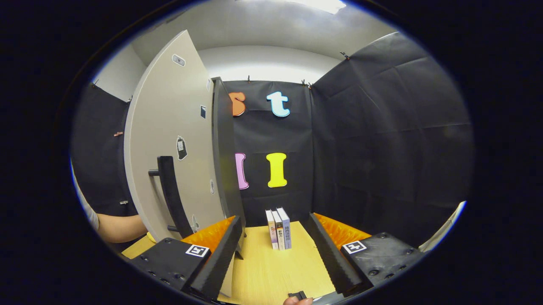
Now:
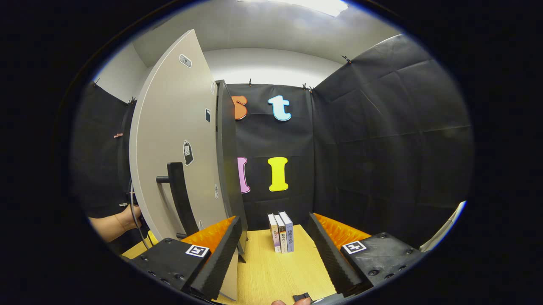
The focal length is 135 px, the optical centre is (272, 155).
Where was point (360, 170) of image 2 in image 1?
[359, 166]
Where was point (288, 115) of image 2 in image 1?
[287, 111]
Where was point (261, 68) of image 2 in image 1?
[260, 65]
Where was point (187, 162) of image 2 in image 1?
[180, 156]
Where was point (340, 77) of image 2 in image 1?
[339, 73]
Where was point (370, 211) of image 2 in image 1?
[369, 208]
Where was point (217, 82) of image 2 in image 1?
[213, 79]
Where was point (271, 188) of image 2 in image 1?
[270, 184]
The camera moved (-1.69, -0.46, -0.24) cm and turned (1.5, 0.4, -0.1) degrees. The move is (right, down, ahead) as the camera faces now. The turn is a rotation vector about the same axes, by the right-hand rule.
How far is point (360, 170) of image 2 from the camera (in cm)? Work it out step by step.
In image 1: (359, 166)
Lens distortion: too large to triangulate
Depth ≈ 61.1 cm
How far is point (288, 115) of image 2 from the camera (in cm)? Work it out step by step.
In image 1: (287, 111)
Lens distortion: too large to triangulate
Depth ≈ 102.7 cm
